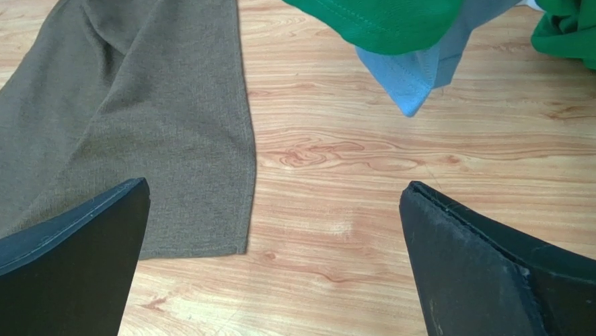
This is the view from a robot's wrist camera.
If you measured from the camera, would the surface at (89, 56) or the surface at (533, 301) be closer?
the surface at (533, 301)
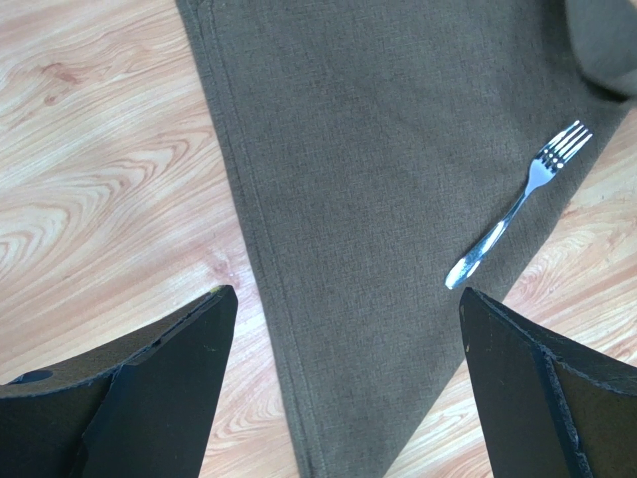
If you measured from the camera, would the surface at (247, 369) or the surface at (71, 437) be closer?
the surface at (71, 437)
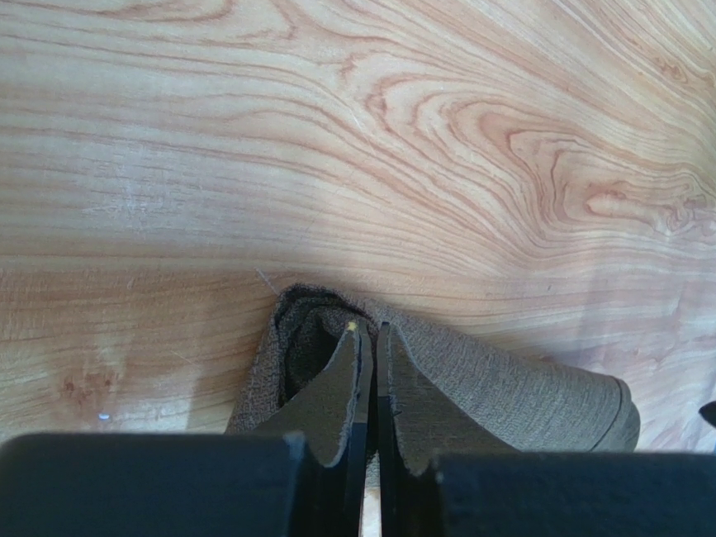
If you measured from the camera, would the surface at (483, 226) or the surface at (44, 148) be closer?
the surface at (44, 148)
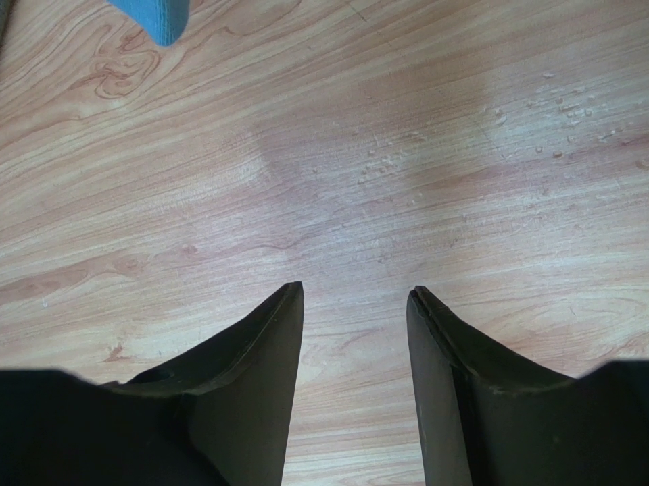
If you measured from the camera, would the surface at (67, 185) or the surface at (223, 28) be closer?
the surface at (223, 28)
